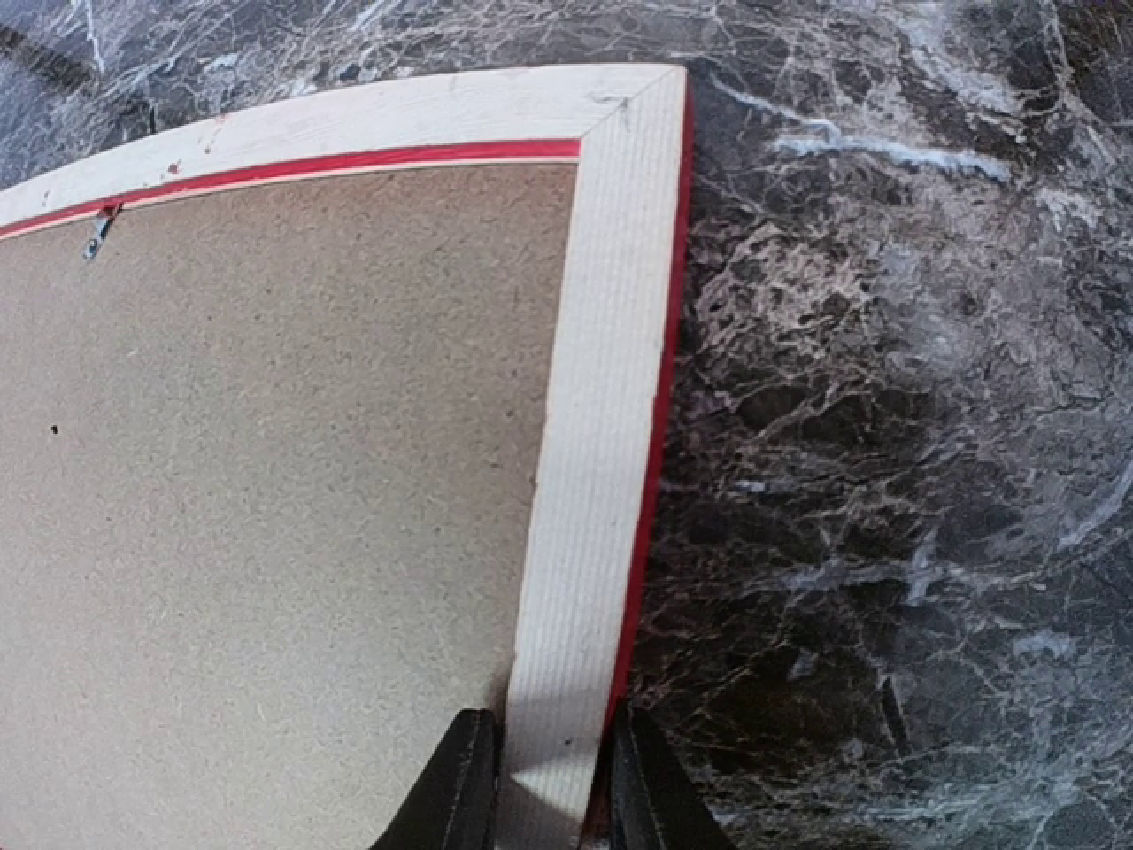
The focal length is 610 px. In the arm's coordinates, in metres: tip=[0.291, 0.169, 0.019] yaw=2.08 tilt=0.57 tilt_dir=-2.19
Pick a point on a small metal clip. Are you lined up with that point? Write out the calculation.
Small metal clip: at (108, 213)
Where the gripper would land: (552, 734)
Gap right in the image ≈ -0.128 m
Gap up in the image ≈ 0.116 m
Image right, in the arm's axes = (cos(yaw), sin(yaw)) = (cos(2.08), sin(2.08)) = (-0.487, 0.873)
Image up, in the arm's axes = (-sin(yaw), cos(yaw)) = (-0.873, -0.487)
Move = gap right * image right + gap up * image up = -0.128 * (-0.487, 0.873) + 0.116 * (-0.873, -0.487) = (-0.039, -0.168) m
New position = tip + move = (0.291, 0.169) + (-0.039, -0.168) = (0.252, 0.001) m
Distance to move = sqrt((-0.039)^2 + (-0.168)^2) = 0.172 m
Lined up (within 0.02 m)? 0.172 >= 0.02, so no
